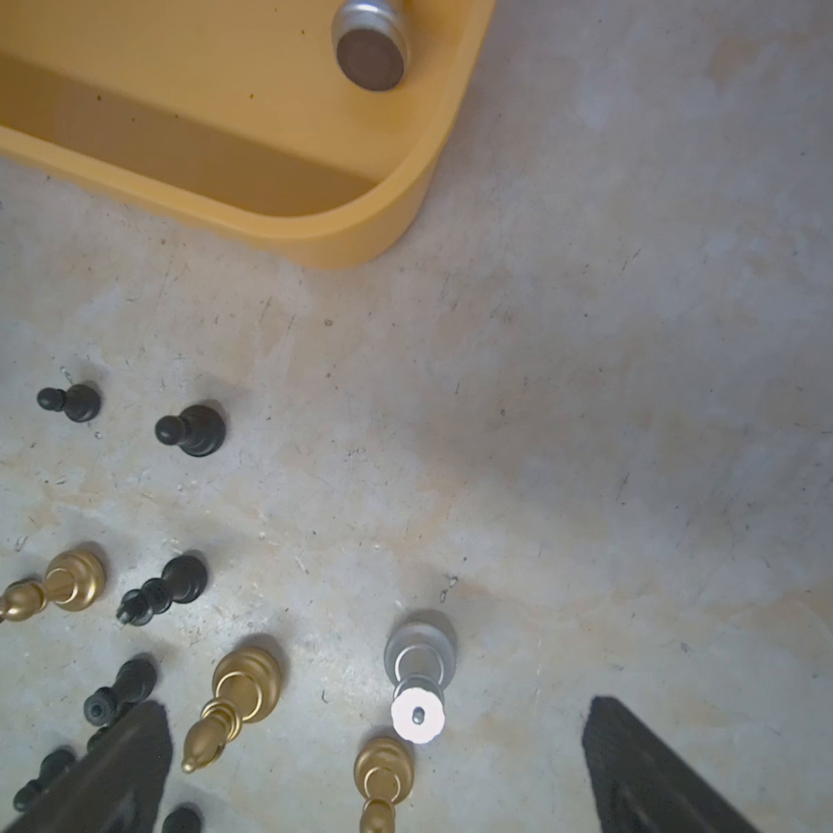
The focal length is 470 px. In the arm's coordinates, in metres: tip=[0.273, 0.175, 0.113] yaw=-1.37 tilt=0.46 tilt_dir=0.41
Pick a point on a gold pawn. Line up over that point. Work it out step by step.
Gold pawn: at (246, 681)
Going straight down, the gripper lands at: (407, 560)
Gap right in the picture ≈ -0.065 m
Gap up in the picture ≈ -0.044 m
Picture right, in the arm's axes = (cos(yaw), sin(yaw)) = (cos(-1.37), sin(-1.37)) = (0.199, -0.980)
Picture up, in the arm's axes = (-sin(yaw), cos(yaw)) = (0.980, 0.199)
Move = gap right × picture right + gap up × picture up = -0.065 × (0.199, -0.980) + (-0.044) × (0.980, 0.199) = (-0.056, 0.055) m
Goal = tip + move = (0.273, 0.175) + (-0.056, 0.055) = (0.217, 0.230) m
Distance to move = √((-0.056)² + 0.055²) = 0.078 m
Lined up to begin with (within 0.02 m)? 0.078 ≥ 0.02, so no
